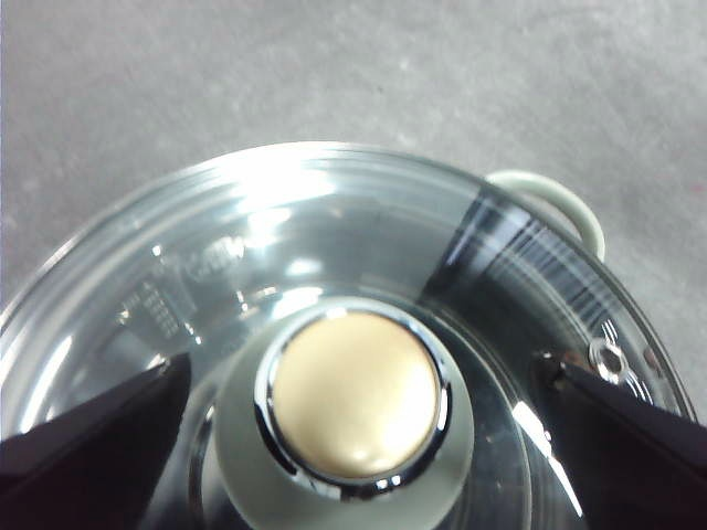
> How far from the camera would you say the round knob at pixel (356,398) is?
11.8 cm
